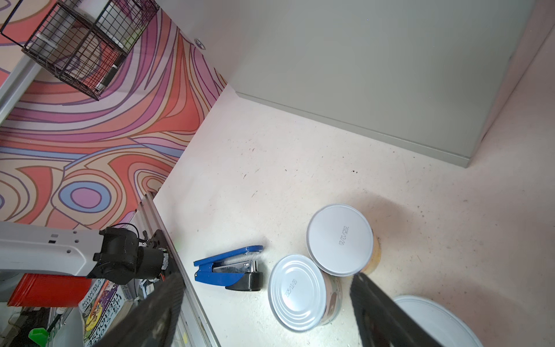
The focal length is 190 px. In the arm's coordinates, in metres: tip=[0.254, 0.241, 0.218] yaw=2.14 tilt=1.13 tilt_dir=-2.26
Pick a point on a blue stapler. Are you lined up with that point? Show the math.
Blue stapler: pixel (228, 267)
Where the gripper would land if lowered vertically: (354, 295)
Gap right in the image: about -0.193 m
Gap up in the image: about 0.044 m
Image right, in the arm's axes = (cos(yaw), sin(yaw)) = (cos(2.14), sin(2.14)) = (-0.539, 0.842)
Image up, in the arm's axes = (-sin(yaw), cos(yaw)) = (-0.842, -0.539)
Move = gap right * image right + gap up * image up = -0.193 * (-0.539, 0.842) + 0.044 * (-0.842, -0.539) = (0.067, -0.186) m
New position = tip + move = (0.254, 0.241) + (0.067, -0.186) = (0.321, 0.055) m
Length of the move = sqrt(0.067^2 + (-0.186)^2) = 0.198 m
Lined up (within 0.02 m)? 0.198 >= 0.02, so no
